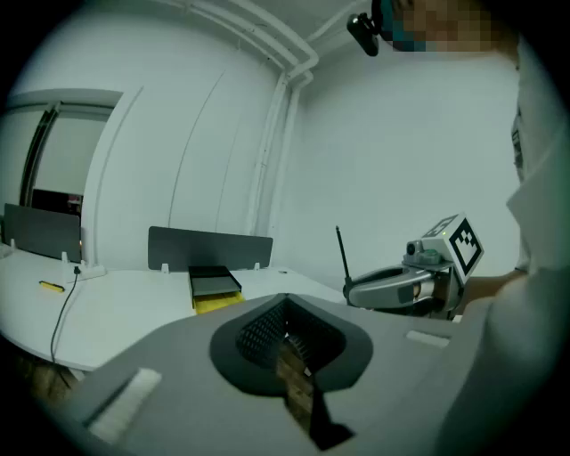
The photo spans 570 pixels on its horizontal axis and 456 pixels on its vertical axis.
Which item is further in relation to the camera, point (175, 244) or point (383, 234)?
point (383, 234)

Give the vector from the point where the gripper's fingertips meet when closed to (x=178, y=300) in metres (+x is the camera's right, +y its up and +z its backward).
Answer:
(-0.433, -0.238, -0.301)

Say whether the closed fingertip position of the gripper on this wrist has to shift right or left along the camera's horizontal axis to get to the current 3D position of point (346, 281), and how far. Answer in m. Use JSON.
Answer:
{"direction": "right", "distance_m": 0.070}

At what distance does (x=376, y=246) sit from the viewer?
28.78 inches

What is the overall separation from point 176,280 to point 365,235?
111.1 centimetres

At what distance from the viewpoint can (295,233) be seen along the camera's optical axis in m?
1.180

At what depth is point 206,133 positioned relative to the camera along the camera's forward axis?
2.389ft

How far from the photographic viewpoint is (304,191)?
1.185m

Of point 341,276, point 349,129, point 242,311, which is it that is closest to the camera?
point 242,311

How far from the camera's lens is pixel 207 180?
2.593 ft

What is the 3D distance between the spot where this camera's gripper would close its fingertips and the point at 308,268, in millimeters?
985

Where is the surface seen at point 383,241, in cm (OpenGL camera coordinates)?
(58.9, -8.8, -70.4)

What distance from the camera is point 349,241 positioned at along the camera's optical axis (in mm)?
854

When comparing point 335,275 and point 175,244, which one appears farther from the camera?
point 335,275

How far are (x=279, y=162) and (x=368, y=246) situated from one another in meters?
0.967

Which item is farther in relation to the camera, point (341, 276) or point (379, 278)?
point (341, 276)

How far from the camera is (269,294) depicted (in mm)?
653

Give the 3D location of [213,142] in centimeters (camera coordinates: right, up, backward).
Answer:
(-49.8, 58.3, -77.3)

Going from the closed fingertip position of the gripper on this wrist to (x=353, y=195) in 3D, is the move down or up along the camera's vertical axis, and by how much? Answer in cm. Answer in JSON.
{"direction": "up", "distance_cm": 27.8}

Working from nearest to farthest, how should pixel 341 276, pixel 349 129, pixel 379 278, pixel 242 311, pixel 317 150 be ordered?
pixel 242 311, pixel 379 278, pixel 341 276, pixel 349 129, pixel 317 150

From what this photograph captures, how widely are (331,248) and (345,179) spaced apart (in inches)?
20.85

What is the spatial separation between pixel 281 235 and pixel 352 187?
69.3 centimetres

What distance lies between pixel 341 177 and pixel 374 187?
0.875ft

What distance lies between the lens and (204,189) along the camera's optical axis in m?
0.788

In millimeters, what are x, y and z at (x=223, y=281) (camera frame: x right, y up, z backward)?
(-283, -252, -562)

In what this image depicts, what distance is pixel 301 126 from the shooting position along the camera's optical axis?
4.327ft

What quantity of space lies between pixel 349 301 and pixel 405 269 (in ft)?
0.316
